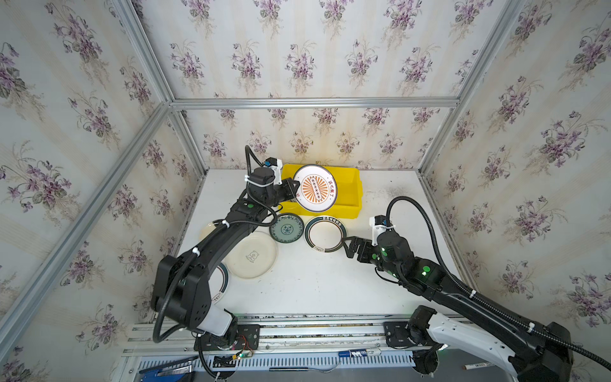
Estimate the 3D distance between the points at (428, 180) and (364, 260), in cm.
81.7
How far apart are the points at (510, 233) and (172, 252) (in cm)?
126.8
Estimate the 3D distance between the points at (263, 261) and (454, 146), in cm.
97.3
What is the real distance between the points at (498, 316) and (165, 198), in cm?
110.3
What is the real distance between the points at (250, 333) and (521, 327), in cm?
68.8
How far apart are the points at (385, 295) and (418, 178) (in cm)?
67.5
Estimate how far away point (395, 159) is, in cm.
125.4
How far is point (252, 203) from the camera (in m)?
0.63
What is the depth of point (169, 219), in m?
0.98
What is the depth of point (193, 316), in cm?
42.7
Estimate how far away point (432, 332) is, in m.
0.62
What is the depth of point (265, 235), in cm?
96.4
